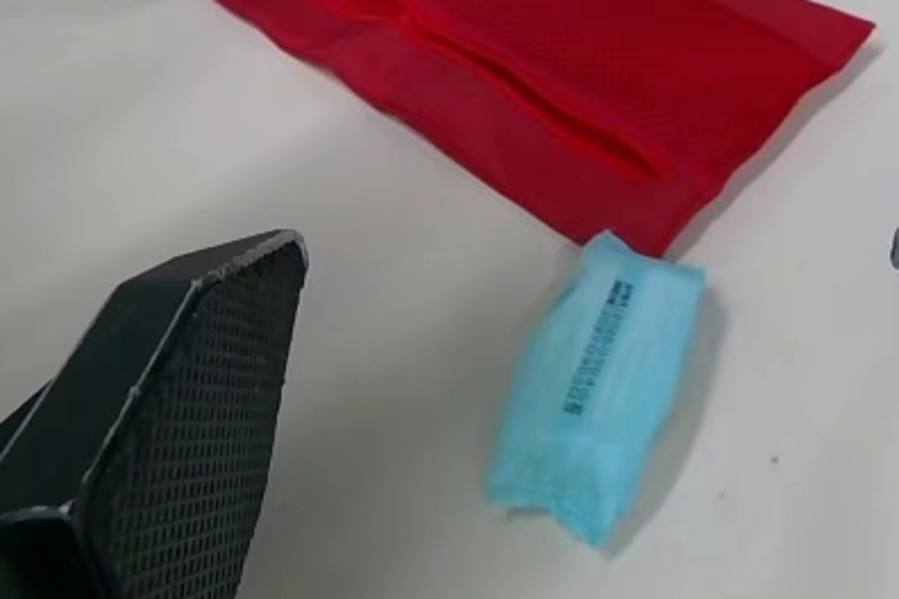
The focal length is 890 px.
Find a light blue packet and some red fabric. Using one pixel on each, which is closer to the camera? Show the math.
Light blue packet: pixel (598, 375), depth ≈ 25.6 cm
Red fabric: pixel (602, 73), depth ≈ 36.5 cm
Depths: 25.6 < 36.5
Closer to the camera: light blue packet
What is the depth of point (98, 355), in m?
0.07
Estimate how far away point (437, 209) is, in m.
0.32
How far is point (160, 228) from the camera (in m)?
0.32
